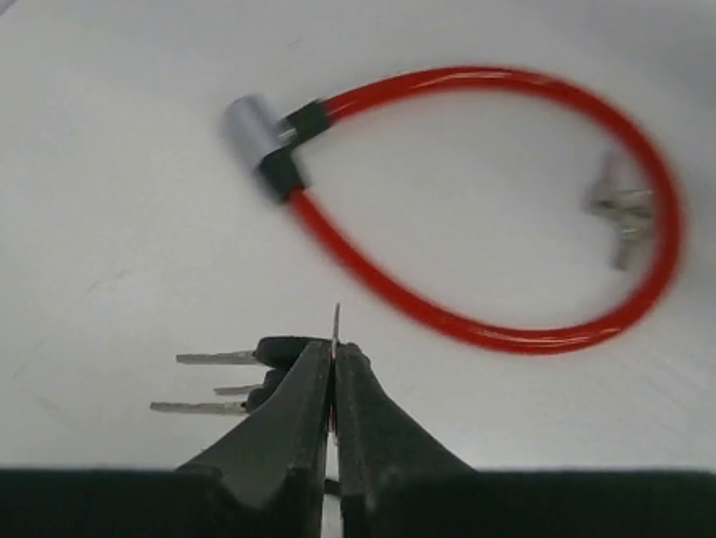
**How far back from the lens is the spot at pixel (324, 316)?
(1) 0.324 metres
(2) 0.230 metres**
1

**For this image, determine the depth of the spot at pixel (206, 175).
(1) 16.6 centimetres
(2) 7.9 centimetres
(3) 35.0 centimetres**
3

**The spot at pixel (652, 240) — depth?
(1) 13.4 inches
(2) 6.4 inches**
1

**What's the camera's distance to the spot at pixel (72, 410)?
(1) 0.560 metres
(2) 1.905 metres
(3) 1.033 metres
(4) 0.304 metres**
4

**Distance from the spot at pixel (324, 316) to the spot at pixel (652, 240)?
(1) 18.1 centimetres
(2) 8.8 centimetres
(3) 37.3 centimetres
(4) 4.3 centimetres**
1

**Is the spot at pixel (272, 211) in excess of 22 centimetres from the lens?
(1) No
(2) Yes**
2

